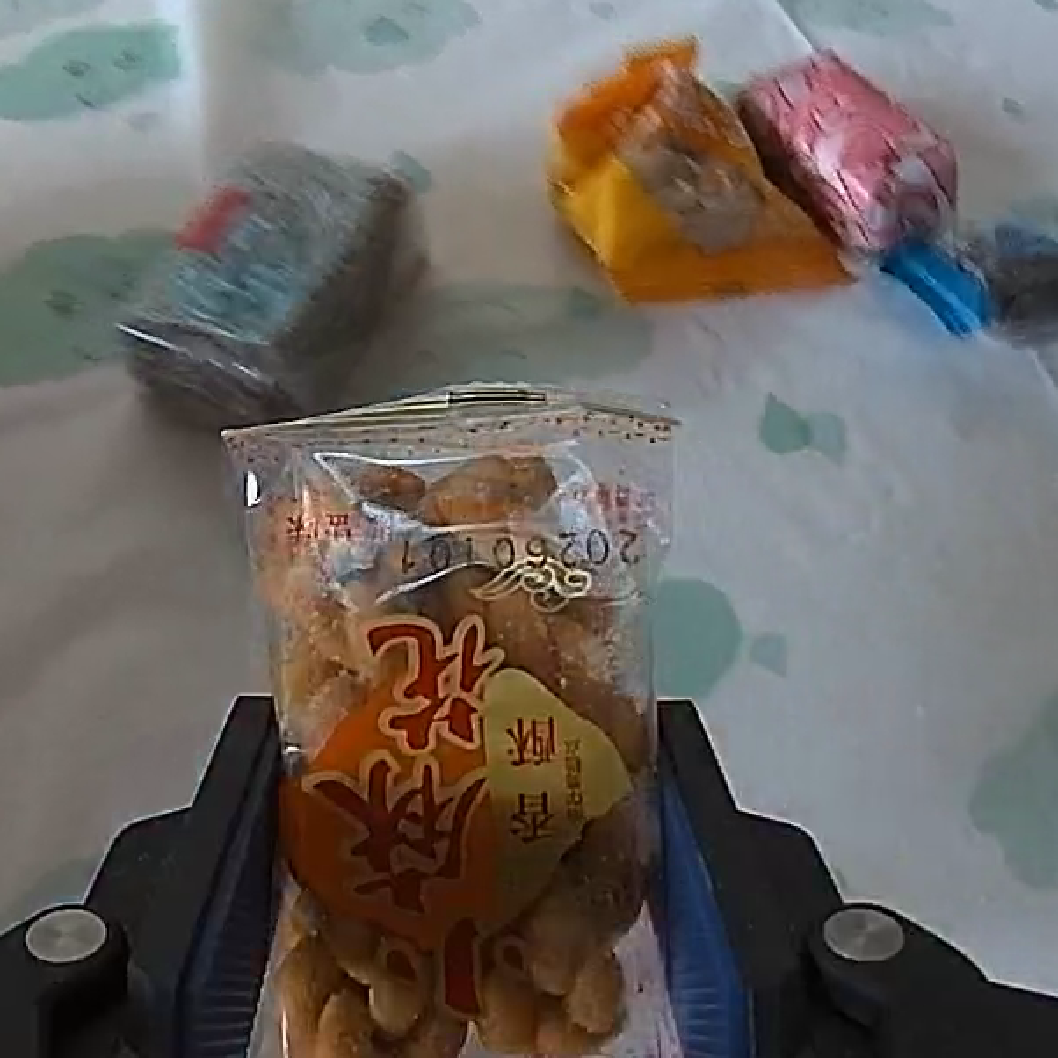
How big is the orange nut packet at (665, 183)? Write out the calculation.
Real size ≈ 5.4 cm
Edge pixels: (596, 82), (741, 294)
Size in pixels = √((741 − 596)² + (294 − 82)²) = 257 px
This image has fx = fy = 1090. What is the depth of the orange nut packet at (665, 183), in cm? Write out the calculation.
Distance = focal length × real size / size in pixels = 1090 × 5.4 / 257 = 22.9 cm
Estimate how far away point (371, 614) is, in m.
0.110
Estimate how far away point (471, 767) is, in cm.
10.0
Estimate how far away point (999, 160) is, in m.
0.260
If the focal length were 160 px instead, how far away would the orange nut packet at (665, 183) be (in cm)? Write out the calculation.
Distance = focal length × real size / size in pixels = 160 × 5.4 / 257 = 3.4 cm
